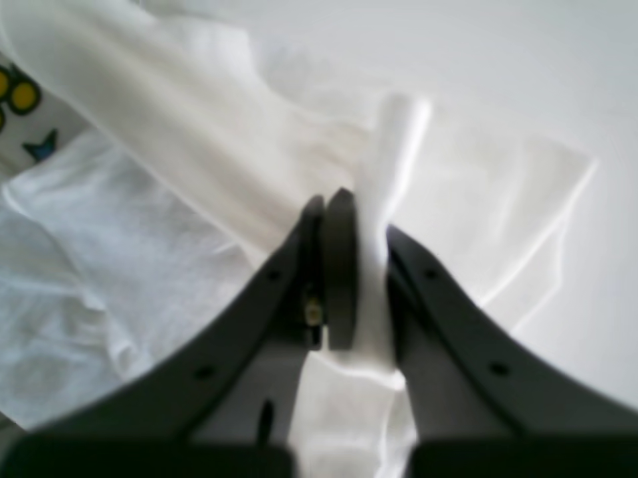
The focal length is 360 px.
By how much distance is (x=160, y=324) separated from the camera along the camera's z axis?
174 millimetres

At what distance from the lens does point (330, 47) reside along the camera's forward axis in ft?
0.588

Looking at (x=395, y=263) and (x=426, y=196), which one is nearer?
(x=395, y=263)

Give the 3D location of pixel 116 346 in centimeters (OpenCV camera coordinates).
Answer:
(-9.6, 5.2, 18.4)

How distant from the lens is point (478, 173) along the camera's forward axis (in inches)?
6.64

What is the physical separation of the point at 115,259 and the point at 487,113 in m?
0.185

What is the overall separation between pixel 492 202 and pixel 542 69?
7.1cm

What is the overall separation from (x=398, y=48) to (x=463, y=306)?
0.150m

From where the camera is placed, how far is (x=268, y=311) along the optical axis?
0.074 m

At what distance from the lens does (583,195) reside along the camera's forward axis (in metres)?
0.166

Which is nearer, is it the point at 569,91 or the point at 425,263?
the point at 425,263

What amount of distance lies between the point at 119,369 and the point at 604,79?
10.88 inches

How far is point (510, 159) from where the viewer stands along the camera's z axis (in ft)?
0.549

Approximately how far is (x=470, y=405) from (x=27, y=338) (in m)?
0.216

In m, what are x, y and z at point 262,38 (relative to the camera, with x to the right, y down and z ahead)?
(-0.026, -0.095, 0.176)

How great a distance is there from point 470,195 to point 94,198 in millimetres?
165

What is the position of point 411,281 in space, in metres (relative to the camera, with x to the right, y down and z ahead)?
(0.021, 0.010, 0.082)

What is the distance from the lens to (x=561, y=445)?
1.46 inches

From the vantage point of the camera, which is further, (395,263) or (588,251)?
(588,251)

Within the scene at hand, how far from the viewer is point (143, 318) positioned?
0.571 ft

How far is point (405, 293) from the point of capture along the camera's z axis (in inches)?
3.22
